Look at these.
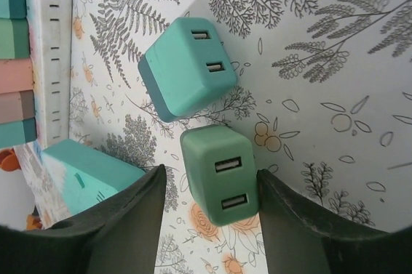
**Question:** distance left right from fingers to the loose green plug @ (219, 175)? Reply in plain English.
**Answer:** The left-right offset of the loose green plug @ (219, 175) with respect to the end effector is 5mm to the right.

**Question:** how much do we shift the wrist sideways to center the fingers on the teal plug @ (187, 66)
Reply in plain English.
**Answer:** The side offset from the fingertips to the teal plug @ (187, 66) works out to 11mm to the left.

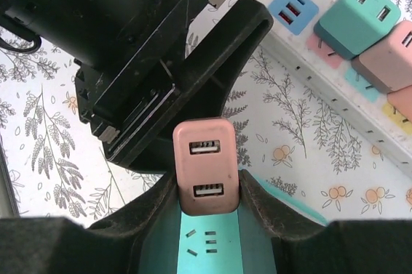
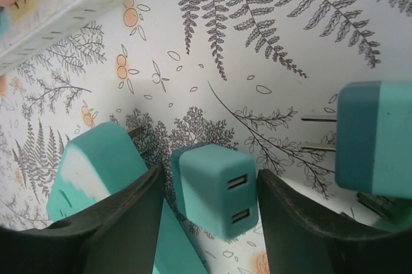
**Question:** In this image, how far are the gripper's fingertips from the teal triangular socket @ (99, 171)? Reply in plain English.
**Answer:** Measured from the fingertips, the teal triangular socket @ (99, 171) is 64mm away.

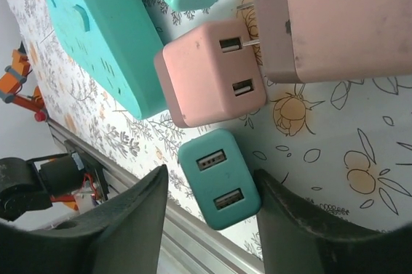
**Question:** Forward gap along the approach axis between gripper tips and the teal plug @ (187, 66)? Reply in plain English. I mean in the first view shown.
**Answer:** The axial distance from the jaws to the teal plug @ (187, 66) is 32mm.

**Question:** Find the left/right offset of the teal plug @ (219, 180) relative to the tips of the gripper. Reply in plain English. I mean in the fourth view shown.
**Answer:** The off-center distance of the teal plug @ (219, 180) from the gripper centerline is 5mm to the right.

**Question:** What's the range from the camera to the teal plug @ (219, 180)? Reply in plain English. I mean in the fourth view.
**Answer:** From where the picture was taken, the teal plug @ (219, 180) is about 129mm away.

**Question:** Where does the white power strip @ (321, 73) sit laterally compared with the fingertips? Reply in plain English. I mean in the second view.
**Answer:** The side-to-side move that centers the gripper on the white power strip @ (321, 73) is 90mm to the right.

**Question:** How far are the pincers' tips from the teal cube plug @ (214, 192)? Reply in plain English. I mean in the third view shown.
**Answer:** The teal cube plug @ (214, 192) lies roughly 19mm from the fingertips.

